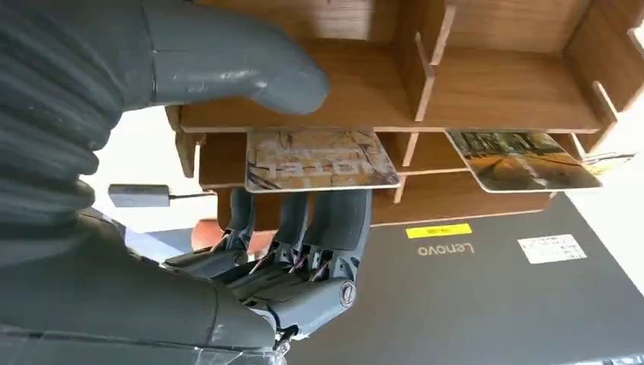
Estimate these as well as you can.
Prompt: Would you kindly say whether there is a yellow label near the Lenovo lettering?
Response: Yes, there is a yellow label beside the Lenovo lettering.

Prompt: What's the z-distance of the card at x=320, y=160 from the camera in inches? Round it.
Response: about 5 in

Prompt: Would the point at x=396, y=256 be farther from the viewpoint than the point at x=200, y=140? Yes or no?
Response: yes

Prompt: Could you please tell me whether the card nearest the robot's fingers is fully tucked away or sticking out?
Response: The card is sticking out.

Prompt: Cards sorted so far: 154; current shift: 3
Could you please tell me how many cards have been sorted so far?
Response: 154 cards

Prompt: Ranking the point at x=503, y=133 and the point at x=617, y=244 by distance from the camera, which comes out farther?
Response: the point at x=617, y=244

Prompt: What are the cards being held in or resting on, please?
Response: A wooden shelf unit with compartments

